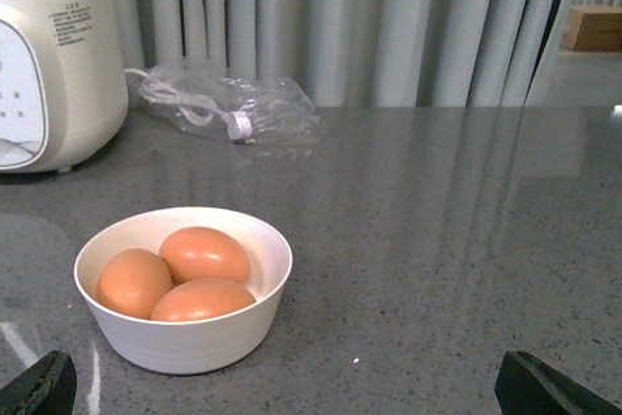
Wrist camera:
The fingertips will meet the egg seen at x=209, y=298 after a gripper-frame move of 0.02 m to the left, 0.08 m down and 0.13 m forward.
